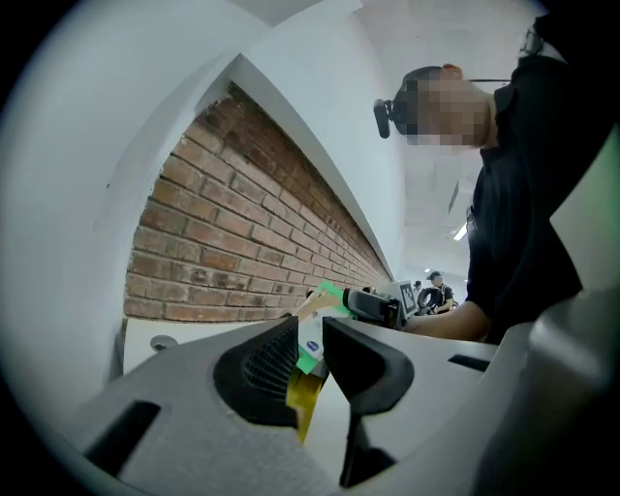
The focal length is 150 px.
distance camera the spot at pixel (350,204)
Options: 791 mm | 1487 mm | 2798 mm

791 mm

Guess how far the bandage box near (312,342) is from the lens.
Options: 176 mm | 301 mm

176 mm

Camera-to-spot at pixel (299,294) range?
Options: 1489 mm | 3041 mm | 730 mm

730 mm

Is the spot at pixel (343,176) nearer to the point the photo was taken from than the spot at pixel (218,198)?
Options: No | Yes

No

Determine whether the spot at pixel (294,155) is located at a distance greater than 230 mm from the camera.
Options: No | Yes

Yes

